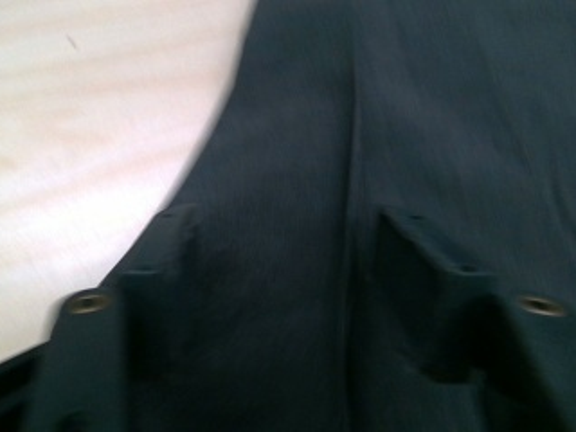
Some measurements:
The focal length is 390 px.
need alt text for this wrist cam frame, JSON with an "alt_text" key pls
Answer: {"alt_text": "Blurry close-up of dark fabric on a pale wood-grain surface, with dark gripper fingers at the bottom edge"}
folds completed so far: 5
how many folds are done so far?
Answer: 5 folds are done so far.
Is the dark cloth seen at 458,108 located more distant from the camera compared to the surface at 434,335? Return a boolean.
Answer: True
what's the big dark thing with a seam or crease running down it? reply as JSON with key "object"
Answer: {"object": "dark cloth"}
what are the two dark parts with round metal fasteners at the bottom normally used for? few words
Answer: gripping and holding objects
